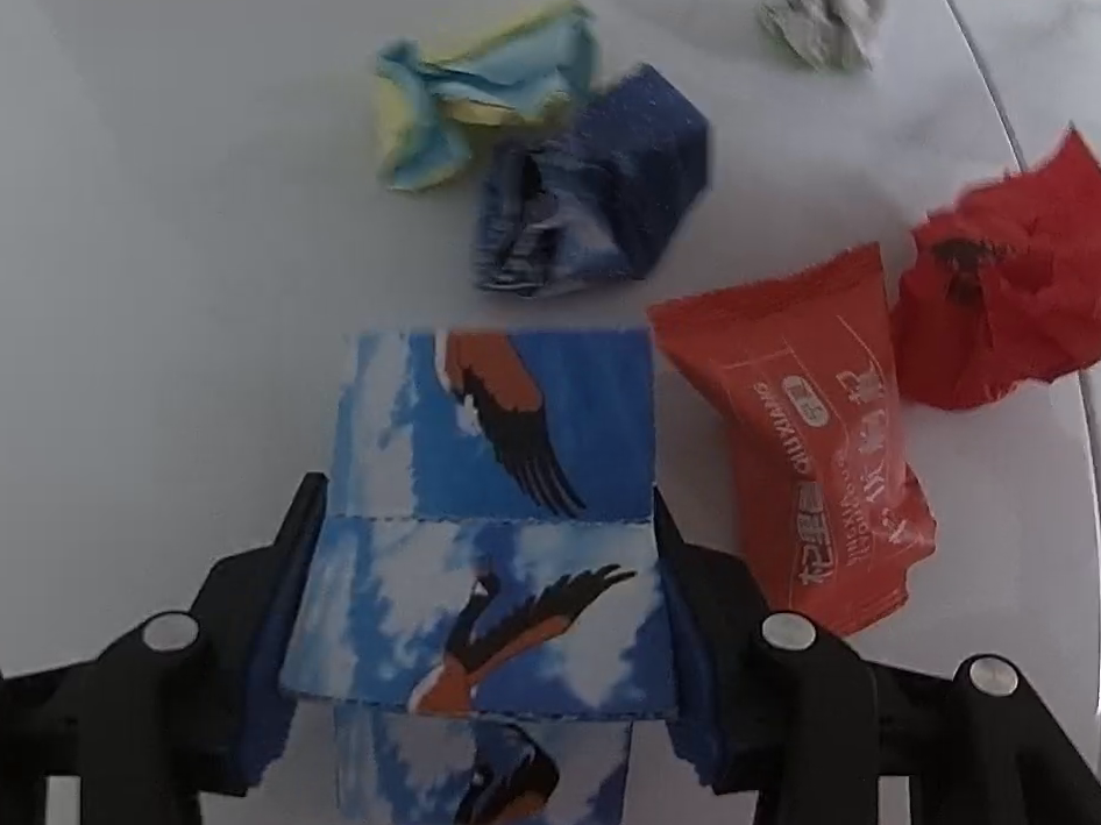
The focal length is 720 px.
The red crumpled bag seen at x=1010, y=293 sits 4.5 inches from the camera.
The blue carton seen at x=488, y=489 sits 3.9 inches from the camera.
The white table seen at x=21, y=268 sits 6.1 inches from the camera.
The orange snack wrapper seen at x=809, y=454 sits 4.6 inches from the camera.
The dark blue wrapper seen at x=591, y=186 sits 5.5 inches from the camera.
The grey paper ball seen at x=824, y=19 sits 6.8 inches from the camera.
